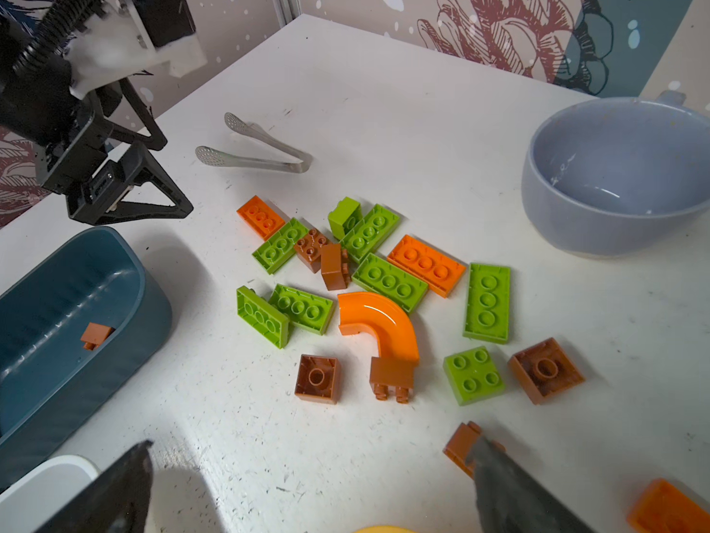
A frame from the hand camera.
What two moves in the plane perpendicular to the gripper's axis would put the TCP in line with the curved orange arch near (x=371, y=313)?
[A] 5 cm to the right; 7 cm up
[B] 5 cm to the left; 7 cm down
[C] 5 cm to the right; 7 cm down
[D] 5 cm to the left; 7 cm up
[C]
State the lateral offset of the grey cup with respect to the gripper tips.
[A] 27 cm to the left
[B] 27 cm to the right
[B]
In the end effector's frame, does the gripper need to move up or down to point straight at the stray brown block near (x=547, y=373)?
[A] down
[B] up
[A]
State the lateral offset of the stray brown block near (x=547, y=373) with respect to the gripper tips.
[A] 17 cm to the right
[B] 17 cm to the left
[A]
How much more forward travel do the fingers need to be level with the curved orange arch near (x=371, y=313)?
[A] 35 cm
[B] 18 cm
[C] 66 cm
[B]
